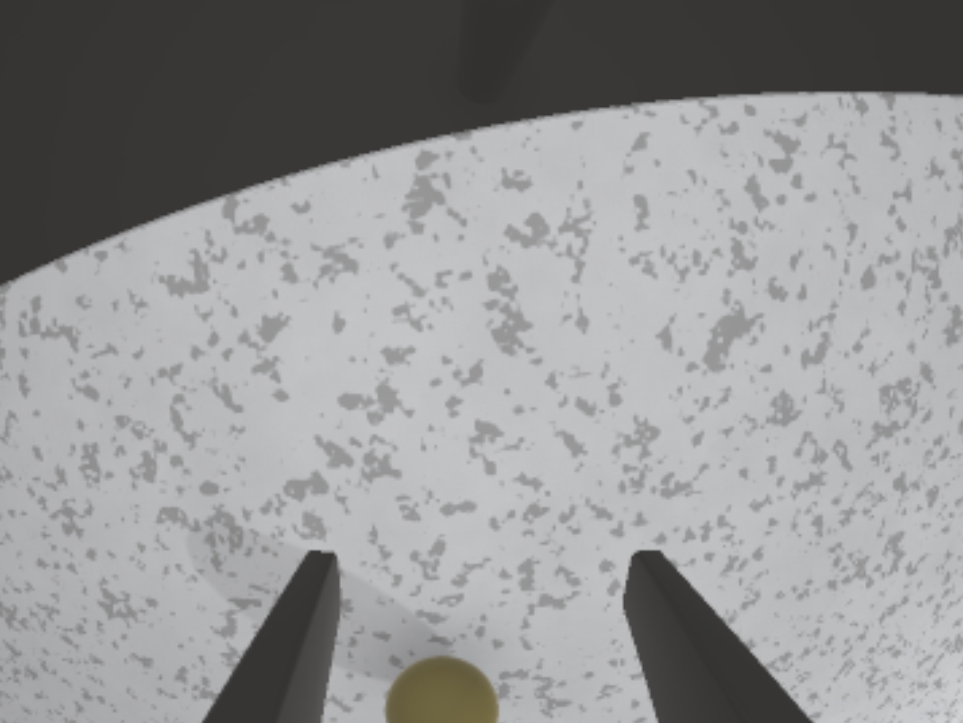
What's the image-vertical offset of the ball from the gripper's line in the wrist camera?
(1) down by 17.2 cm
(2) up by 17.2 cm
(1) down by 17.2 cm
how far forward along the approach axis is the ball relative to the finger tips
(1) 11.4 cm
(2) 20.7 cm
(1) 11.4 cm
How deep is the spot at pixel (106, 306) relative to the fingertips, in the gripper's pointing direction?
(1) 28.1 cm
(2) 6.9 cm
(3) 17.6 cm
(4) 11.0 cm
(3) 17.6 cm
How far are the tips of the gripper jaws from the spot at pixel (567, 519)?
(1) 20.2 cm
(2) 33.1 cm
(1) 20.2 cm
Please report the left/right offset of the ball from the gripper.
left by 1.0 cm
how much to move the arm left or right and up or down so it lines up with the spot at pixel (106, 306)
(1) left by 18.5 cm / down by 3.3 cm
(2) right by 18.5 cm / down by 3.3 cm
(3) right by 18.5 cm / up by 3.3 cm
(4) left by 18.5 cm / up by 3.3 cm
(4) left by 18.5 cm / up by 3.3 cm
